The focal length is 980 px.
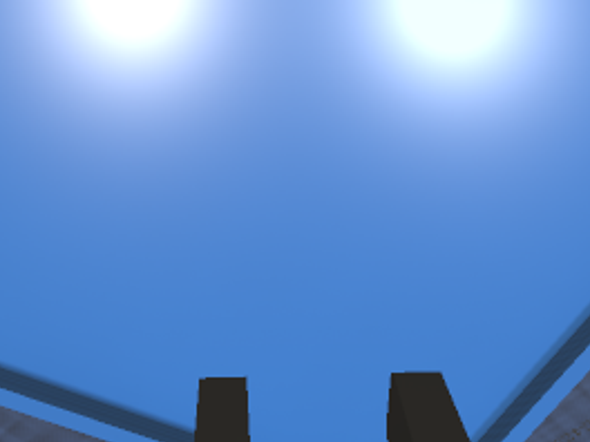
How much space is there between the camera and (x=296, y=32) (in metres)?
0.20

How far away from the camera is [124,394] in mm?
251

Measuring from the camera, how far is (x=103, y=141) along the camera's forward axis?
21.1cm

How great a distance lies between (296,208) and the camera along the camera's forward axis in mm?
226

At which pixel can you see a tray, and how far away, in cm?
(284,50), 20.5 cm

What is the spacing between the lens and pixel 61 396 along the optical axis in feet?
0.81

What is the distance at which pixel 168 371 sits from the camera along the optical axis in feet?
0.81

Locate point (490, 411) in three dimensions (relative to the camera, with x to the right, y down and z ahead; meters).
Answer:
(0.052, 0.052, 0.267)

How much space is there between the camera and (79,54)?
20.0cm

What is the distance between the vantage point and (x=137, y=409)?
0.833 ft
